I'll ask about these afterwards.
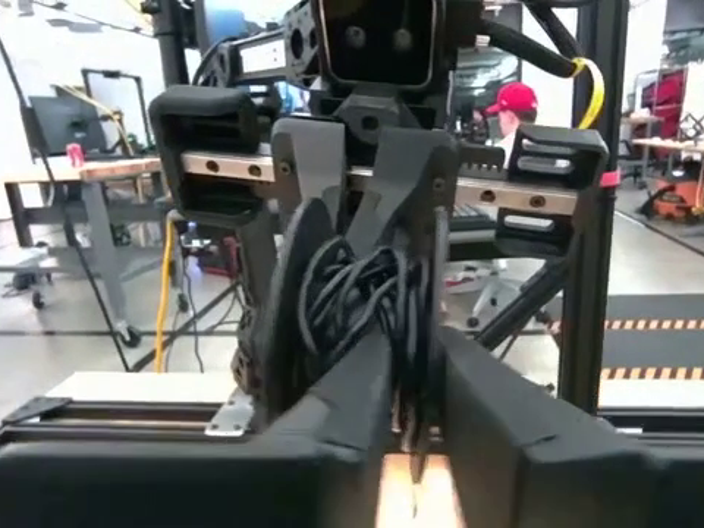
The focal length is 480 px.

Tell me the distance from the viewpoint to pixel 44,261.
That's 307.6 centimetres.
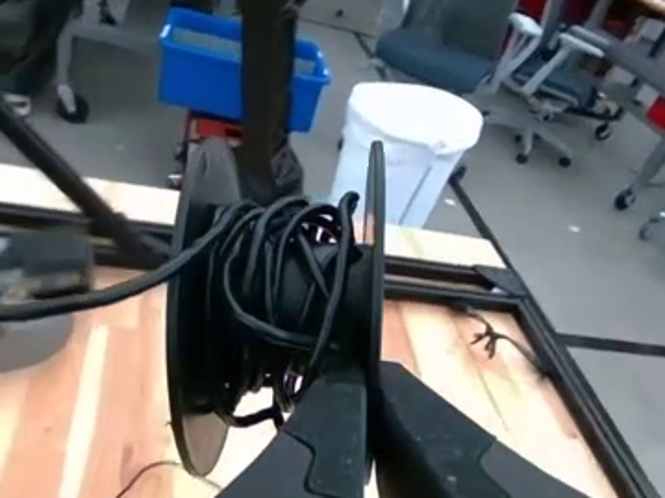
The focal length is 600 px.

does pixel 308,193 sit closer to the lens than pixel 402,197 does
No.
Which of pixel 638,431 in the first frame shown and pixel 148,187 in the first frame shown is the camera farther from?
The more distant is pixel 148,187 in the first frame shown.
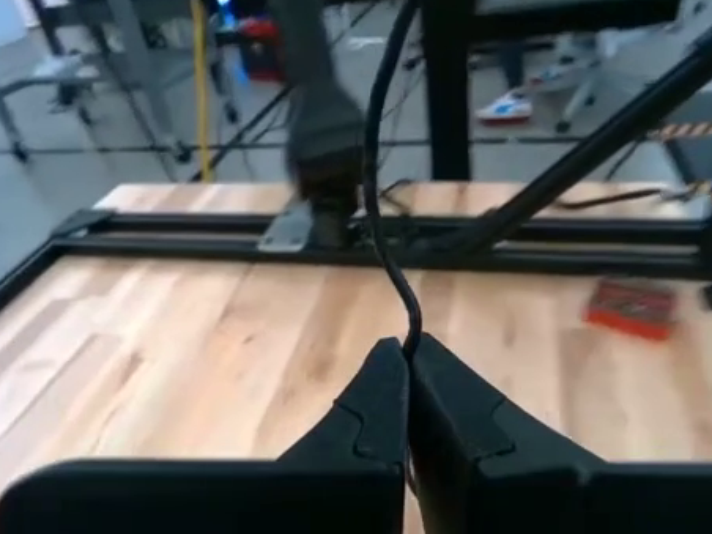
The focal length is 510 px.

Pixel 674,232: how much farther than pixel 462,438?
Around 41.7 centimetres, I think.
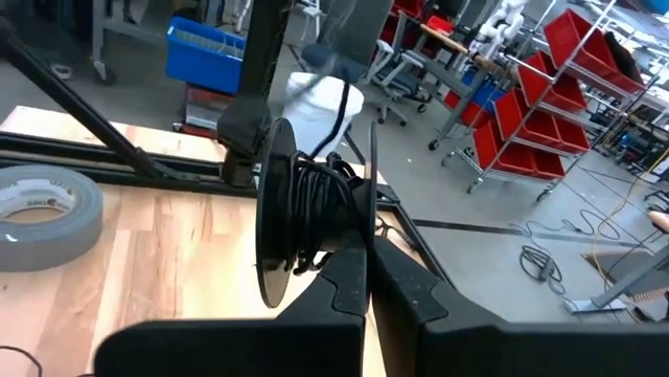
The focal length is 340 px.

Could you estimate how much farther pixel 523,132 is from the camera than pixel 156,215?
Pixel 523,132 is 235.0 centimetres farther back.
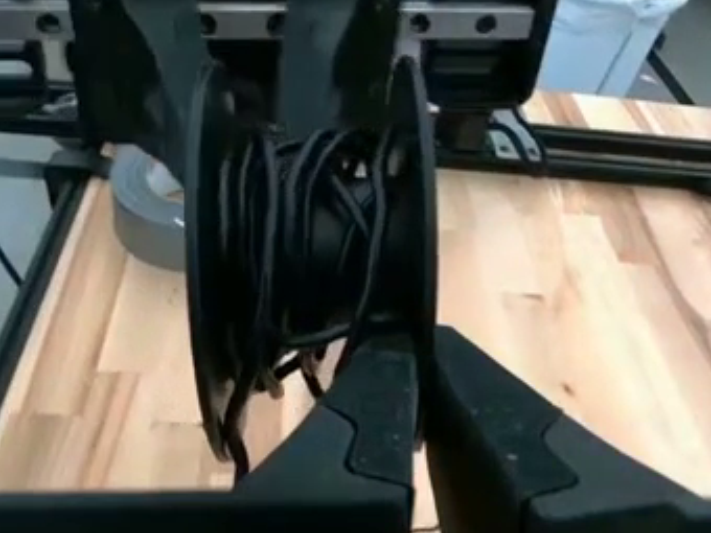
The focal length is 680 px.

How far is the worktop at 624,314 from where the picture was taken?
58.6 centimetres.
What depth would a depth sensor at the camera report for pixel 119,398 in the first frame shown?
Close to 71.5 centimetres.
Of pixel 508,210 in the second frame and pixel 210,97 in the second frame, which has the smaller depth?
Pretty sure it's pixel 210,97 in the second frame.
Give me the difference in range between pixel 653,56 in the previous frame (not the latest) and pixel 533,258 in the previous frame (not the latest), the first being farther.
Around 83.1 centimetres, I think.
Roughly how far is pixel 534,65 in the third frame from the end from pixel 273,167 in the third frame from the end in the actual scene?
Somewhere around 153.3 centimetres.
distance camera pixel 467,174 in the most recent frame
That's 69.9 centimetres.
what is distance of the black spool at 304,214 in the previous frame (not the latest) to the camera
Estimated at 12.5 centimetres.
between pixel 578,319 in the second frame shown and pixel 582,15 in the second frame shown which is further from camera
Pixel 582,15 in the second frame shown, it's more distant.
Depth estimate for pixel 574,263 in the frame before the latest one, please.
Roughly 282.9 centimetres from the viewpoint.
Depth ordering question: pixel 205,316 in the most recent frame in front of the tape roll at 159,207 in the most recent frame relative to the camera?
Yes.
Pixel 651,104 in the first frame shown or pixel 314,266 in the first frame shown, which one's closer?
It looks like pixel 314,266 in the first frame shown is nearer.
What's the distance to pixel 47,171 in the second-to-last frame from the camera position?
It's roughly 43.6 centimetres from the lens.
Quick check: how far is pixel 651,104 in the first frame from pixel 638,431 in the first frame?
539.6 centimetres or so.
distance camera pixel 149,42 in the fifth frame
The depth is 15.2 centimetres.
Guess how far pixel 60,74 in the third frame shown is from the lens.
I'd estimate 296.7 centimetres.
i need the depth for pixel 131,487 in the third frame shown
3.4 centimetres from the camera.
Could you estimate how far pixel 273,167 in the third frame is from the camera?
It's 254.8 centimetres away.
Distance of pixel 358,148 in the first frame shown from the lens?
Estimated at 18.9 centimetres.
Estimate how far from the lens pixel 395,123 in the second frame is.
Roughly 180.7 centimetres from the viewpoint.
